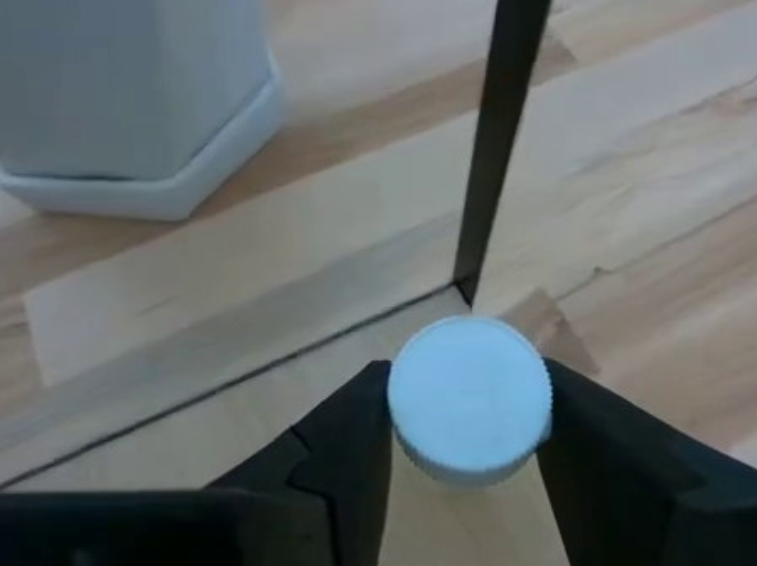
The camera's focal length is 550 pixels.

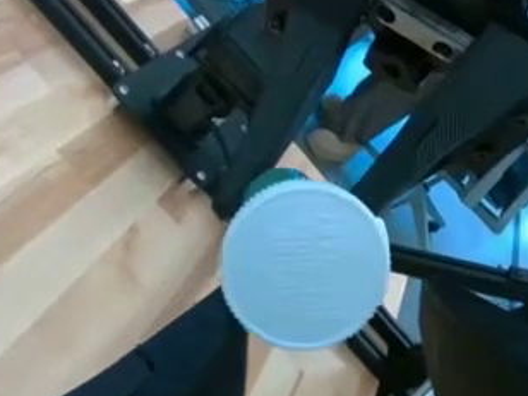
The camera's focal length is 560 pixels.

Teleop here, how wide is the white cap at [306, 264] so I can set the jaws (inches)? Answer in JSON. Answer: {"result_in": 1.0}
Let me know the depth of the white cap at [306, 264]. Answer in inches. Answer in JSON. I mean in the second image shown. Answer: {"result_in": 3.3}
